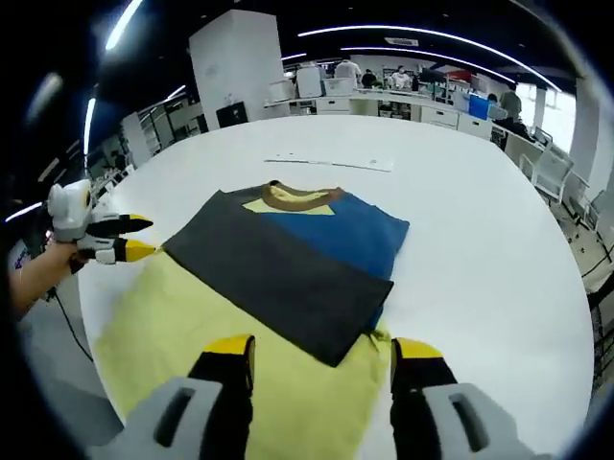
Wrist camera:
what is distance of point 407,241 to the camera
about 225mm
Taking depth into account, what's the distance between point 407,241 and point 370,357?
about 143mm
What depth would a depth sensor at the camera report for point 144,223?
about 237mm
Can you tell how far point 346,390 is from the camera?
about 124mm
Point 293,391 is it farther from camera than point 402,198? Yes or no?
no
